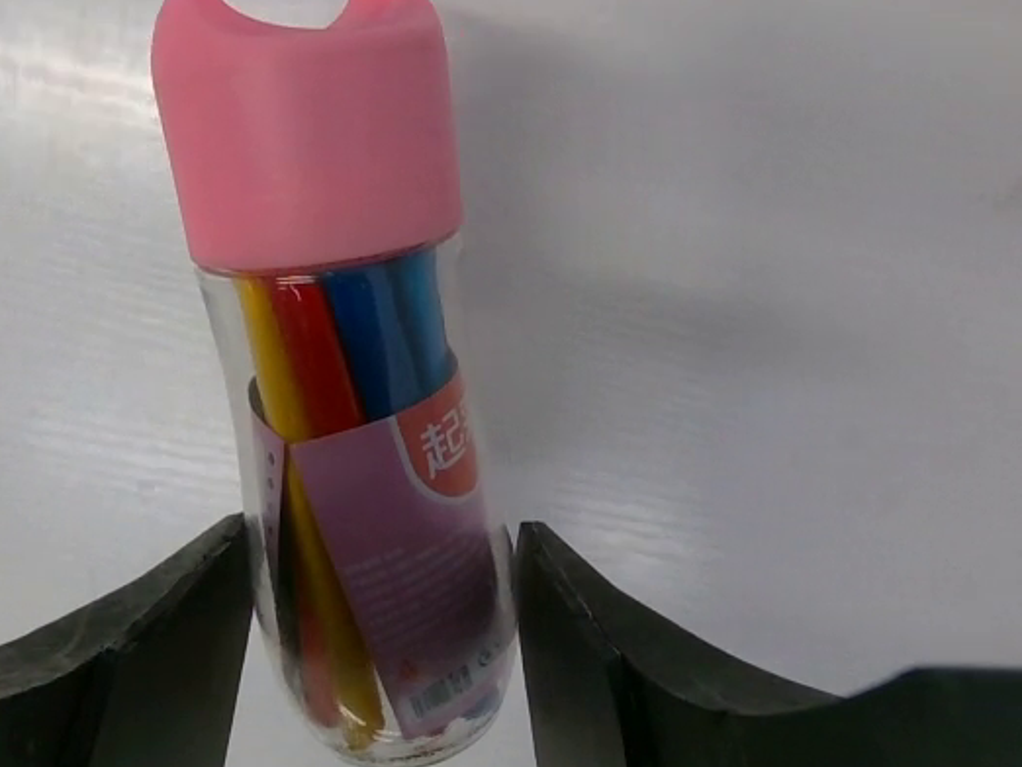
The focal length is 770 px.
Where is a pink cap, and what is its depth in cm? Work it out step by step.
Location: (312, 149)
Opposite edges: (164, 130), (448, 101)
Span in pixels = √((448 - 164)² + (130 - 101)²) = 285 px
Actual span ≈ 4.1 cm
Distance = focal length · actual span / span in pixels = 770 · 4.1 / 285 = 11.1 cm
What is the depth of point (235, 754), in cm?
25.3
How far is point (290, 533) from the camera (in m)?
0.125
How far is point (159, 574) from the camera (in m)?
0.112
